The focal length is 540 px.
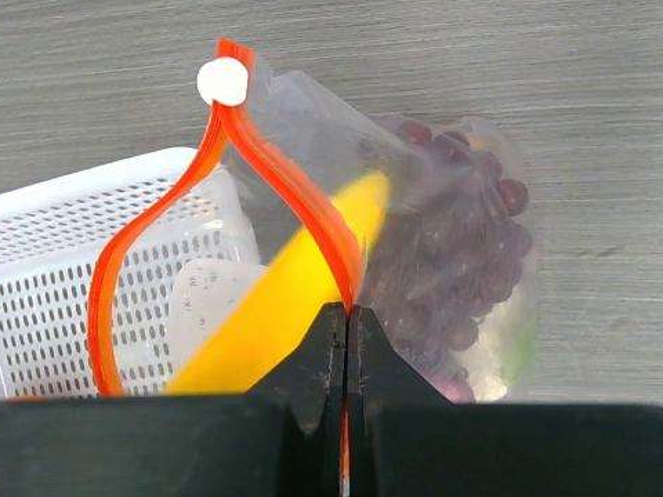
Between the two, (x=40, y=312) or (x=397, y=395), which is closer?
(x=397, y=395)

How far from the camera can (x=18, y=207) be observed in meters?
0.366

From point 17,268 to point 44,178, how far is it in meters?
0.082

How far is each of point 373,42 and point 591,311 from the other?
249mm

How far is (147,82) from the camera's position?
0.451 meters

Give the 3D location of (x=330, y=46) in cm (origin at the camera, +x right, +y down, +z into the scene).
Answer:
(0.0, -15.2, 40.8)

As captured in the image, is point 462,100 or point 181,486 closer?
point 181,486

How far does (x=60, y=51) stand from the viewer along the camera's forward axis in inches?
18.62

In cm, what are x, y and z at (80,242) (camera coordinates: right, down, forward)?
(-20.2, -0.5, 44.6)

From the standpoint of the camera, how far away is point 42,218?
15.29 inches

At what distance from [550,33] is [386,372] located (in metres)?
0.350

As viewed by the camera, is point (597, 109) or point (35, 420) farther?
point (597, 109)

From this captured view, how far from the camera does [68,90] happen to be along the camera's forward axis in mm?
472

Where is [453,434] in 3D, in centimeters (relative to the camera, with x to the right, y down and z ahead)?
(0.8, 1.2, 3.3)

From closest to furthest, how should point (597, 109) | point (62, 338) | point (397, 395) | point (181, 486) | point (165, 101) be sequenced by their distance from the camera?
point (181, 486), point (397, 395), point (597, 109), point (165, 101), point (62, 338)

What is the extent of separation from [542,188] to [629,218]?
0.061 m

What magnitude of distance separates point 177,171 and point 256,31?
0.155 m

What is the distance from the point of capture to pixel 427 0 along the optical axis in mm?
387

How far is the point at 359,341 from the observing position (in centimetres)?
11.1

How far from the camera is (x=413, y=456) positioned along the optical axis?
0.110 ft

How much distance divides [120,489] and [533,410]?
2.6 centimetres

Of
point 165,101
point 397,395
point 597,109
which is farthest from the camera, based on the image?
point 165,101

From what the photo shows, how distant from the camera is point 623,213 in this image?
0.358 metres
